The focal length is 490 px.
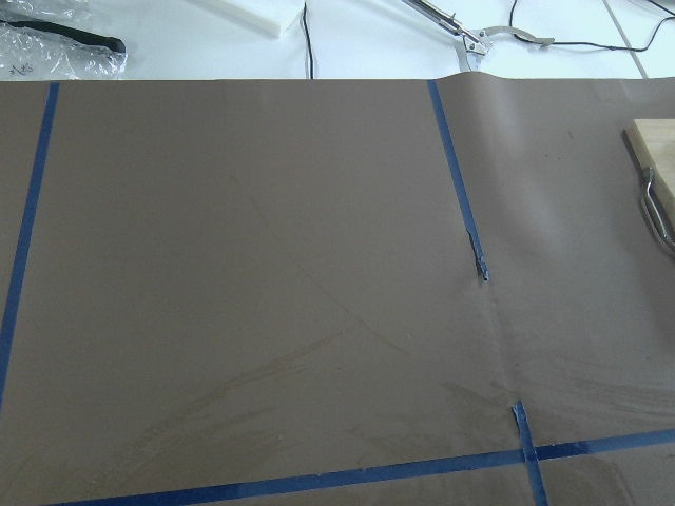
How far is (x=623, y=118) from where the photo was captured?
56.3 cm

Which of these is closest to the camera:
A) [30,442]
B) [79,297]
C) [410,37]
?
[30,442]

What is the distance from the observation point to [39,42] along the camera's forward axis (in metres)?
0.617

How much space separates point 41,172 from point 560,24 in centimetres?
77.9

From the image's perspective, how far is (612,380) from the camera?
42.2 cm

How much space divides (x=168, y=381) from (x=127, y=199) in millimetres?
174

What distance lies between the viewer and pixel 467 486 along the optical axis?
1.215ft

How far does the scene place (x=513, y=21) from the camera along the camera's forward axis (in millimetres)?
783

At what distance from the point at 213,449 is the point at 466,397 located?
0.203 metres

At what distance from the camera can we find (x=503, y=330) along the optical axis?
431mm

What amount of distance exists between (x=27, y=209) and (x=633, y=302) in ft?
1.830

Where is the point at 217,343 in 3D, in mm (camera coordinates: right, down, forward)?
(-98, 71, 398)

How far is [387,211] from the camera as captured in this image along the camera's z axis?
47.3cm

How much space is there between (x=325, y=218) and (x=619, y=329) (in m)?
0.287

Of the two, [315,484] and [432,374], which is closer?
[315,484]

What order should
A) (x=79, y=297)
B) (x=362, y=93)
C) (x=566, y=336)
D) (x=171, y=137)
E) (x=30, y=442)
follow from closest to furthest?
(x=30, y=442) → (x=79, y=297) → (x=566, y=336) → (x=171, y=137) → (x=362, y=93)

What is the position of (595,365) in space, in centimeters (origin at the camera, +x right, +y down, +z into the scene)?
(22.4, 9.5, 42.6)

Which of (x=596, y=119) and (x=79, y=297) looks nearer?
(x=79, y=297)

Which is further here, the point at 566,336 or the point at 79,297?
the point at 566,336

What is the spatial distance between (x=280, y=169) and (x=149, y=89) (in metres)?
0.166

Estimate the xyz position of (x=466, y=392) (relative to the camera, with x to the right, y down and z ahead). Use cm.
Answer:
(10.6, 11.2, 40.3)

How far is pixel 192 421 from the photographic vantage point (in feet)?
1.214

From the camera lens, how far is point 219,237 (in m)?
0.441
